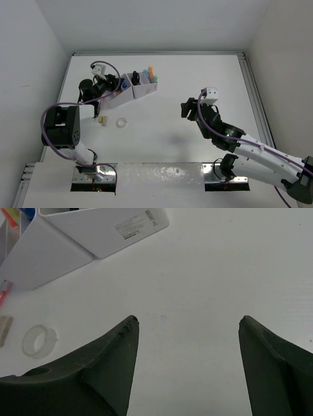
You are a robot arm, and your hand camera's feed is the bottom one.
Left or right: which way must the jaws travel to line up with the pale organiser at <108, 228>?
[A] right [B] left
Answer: [B]
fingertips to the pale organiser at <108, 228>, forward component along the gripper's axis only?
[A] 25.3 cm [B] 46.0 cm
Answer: [A]
